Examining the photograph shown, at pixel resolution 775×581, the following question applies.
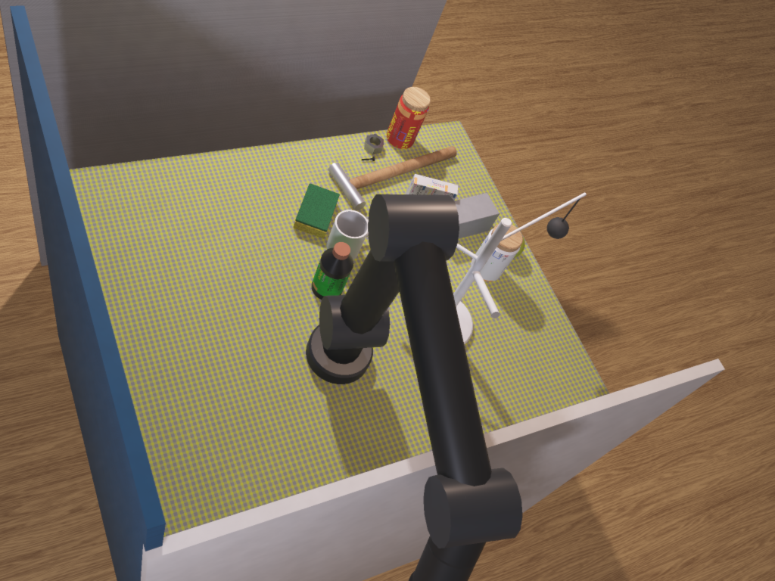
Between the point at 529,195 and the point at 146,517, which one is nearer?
the point at 146,517

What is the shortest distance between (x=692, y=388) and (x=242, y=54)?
114.8 centimetres

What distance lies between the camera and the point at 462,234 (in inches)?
65.86

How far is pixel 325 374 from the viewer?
1404mm

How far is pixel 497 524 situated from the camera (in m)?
0.995

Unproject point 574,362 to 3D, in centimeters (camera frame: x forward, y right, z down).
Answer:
(159.7, 37.4, 14.5)

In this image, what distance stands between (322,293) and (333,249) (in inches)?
4.25

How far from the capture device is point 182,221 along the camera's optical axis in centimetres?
152.2

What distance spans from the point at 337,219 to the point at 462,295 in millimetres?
287

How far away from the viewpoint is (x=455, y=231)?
3.460 feet

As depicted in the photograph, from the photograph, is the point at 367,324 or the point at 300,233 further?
the point at 300,233

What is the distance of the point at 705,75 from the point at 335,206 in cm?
242.3

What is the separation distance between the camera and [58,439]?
1.900 metres

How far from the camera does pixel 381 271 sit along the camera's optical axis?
113.4 centimetres

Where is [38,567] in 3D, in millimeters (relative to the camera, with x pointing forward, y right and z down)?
(1748, -764, 606)

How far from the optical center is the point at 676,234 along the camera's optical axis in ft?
9.352

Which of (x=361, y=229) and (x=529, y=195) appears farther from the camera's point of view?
(x=529, y=195)
